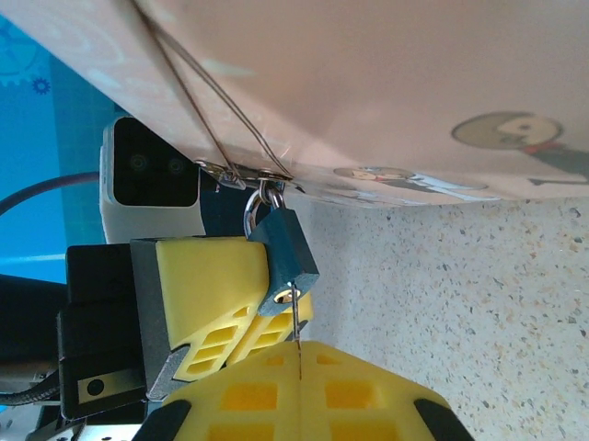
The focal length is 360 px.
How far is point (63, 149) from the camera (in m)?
0.69
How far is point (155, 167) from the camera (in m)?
0.17
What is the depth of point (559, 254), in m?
0.14
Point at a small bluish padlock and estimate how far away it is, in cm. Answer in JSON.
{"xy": [291, 262], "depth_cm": 10.1}
